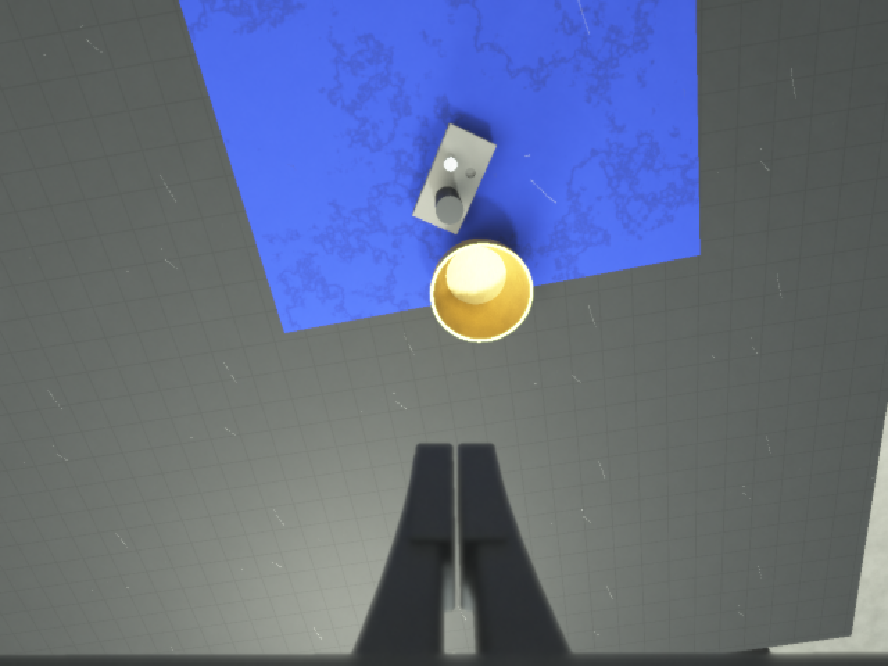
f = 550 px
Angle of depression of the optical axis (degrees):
69
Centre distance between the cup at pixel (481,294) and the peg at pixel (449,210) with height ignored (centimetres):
7.4
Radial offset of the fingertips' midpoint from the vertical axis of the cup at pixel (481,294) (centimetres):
7.3
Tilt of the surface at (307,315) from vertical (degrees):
90
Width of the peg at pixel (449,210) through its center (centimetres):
2.0
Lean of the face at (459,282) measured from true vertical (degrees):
90
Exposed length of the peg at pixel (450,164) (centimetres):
0.6
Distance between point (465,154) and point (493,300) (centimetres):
13.0
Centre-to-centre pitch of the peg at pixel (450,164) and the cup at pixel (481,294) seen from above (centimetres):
9.9
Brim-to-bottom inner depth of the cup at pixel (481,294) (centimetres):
5.4
